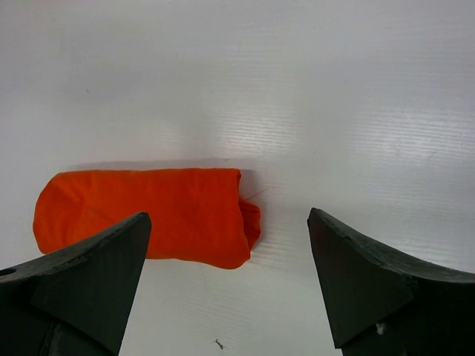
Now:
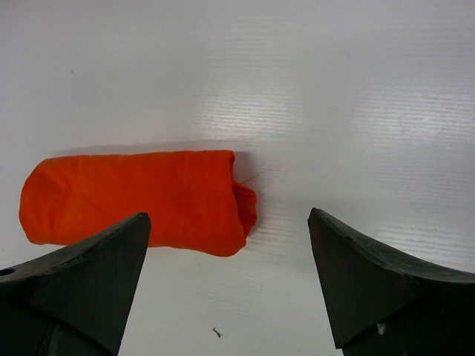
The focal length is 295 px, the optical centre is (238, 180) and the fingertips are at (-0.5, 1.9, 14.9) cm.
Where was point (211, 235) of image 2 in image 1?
[218, 248]
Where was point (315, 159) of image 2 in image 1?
[315, 178]
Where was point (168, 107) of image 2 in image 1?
[178, 126]
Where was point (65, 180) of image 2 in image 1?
[78, 194]
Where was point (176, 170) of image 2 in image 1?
[185, 186]
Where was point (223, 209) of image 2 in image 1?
[229, 223]
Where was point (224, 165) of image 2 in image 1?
[231, 181]
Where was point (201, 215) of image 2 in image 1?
[209, 229]
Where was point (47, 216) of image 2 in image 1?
[60, 228]
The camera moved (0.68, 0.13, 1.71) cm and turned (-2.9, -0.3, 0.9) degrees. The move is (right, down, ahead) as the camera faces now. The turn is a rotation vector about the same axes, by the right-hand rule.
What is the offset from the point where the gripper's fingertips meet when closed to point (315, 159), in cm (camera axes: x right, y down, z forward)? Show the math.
Same point in image 1: (315, 178)
Lens distortion: small
Corrected for the turn = (315, 178) rotated by (2.9, 0.3, -0.9) degrees = (317, 162)
Parallax in y = 162 − 159 = 3 px, too small to triangulate
Estimated depth ≈ 25.4 cm
Right of the camera = (x − centre x) × depth / focal length = (315 − 238) × 25.4 / 295 = 6.6 cm
Down from the camera = (y − centre y) × depth / focal length = (159 − 180) × 25.4 / 295 = -1.8 cm
From the fingertips = (right, down, depth) − fingertips = (6.6, -1.8, 25.4) − (-0.5, 1.9, 14.9) = (7.1, -3.7, 10.5) cm
If I closed now, would that point be between the fingertips? no
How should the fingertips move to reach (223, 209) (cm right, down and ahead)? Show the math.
Same point in image 1: (229, 223)
Lens distortion: small
Corrected for the turn = (229, 223) rotated by (2.9, 0.3, -0.9) degrees = (231, 208)
Parallax in x = 231 − 223 = 8 px, too small to triangulate
Estimated depth ≈ 23.7 cm
Right of the camera = (x − centre x) × depth / focal length = (223 − 238) × 23.7 / 295 = -1.2 cm
Down from the camera = (y − centre y) × depth / focal length = (209 − 180) × 23.7 / 295 = 2.3 cm
From the fingertips = (right, down, depth) − fingertips = (-1.2, 2.3, 23.7) − (-0.5, 1.9, 14.9) = (-0.7, 0.4, 8.8) cm
If I closed now, would that point be between the fingertips? no
